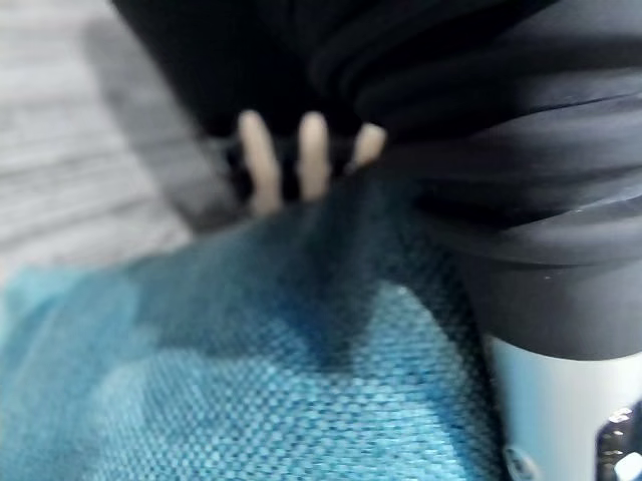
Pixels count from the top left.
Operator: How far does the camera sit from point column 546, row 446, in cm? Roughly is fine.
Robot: About 7 cm
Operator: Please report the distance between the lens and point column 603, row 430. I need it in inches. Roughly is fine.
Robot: About 3 in
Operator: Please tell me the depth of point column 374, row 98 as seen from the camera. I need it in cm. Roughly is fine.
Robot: About 6 cm
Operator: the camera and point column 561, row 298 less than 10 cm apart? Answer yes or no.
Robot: Yes
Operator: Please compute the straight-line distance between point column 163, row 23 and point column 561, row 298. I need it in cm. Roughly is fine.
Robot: About 14 cm
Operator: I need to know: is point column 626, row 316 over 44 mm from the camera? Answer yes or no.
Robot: Yes
